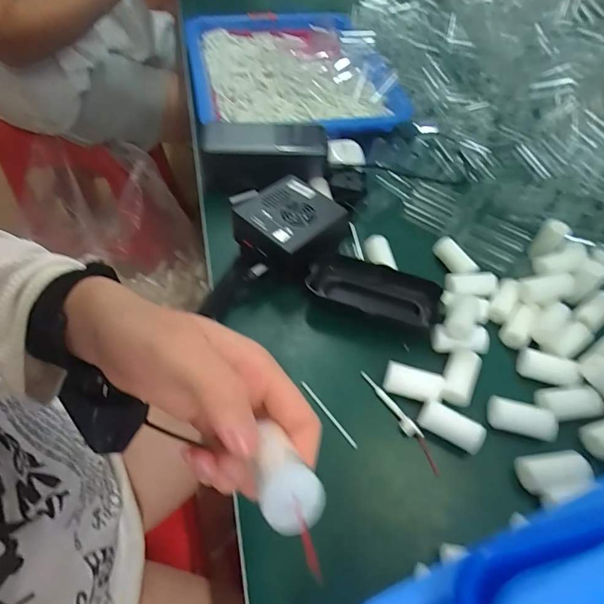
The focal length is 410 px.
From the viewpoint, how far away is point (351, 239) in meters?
0.404

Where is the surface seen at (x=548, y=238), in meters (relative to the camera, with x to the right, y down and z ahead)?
(0.231, -0.060, 0.376)

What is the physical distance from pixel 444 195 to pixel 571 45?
1.352 ft

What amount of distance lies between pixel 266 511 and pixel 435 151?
47.5 cm

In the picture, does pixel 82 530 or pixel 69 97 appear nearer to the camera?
pixel 82 530

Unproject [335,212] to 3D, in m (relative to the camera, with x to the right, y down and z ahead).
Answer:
(0.029, -0.078, 0.356)

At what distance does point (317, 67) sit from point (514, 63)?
302 mm

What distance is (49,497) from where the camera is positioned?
0.305 meters

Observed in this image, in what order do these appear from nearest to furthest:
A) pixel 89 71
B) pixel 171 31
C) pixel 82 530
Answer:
pixel 82 530
pixel 89 71
pixel 171 31

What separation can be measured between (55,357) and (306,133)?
0.341m

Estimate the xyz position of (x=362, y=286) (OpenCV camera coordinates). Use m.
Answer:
(0.055, -0.014, 0.366)

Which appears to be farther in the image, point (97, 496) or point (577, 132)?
point (577, 132)

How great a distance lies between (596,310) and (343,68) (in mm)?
424

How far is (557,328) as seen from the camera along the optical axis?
0.331 meters

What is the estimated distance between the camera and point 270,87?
56.0 centimetres

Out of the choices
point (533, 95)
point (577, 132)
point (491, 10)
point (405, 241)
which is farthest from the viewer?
point (491, 10)

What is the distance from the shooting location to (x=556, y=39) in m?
0.597

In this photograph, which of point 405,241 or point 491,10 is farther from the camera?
point 491,10

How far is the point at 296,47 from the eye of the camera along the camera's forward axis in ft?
2.061

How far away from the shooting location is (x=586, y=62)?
1.826ft

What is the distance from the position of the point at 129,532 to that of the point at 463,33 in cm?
90.3

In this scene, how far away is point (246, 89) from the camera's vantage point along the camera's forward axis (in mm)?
558

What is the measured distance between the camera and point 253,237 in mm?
358
